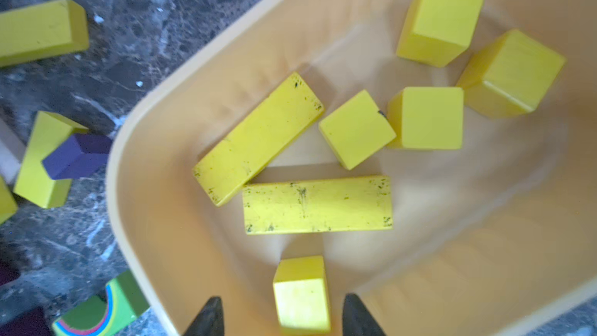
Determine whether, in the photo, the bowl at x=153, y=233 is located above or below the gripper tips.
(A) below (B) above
B
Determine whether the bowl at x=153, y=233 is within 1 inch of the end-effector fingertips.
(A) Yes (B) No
B
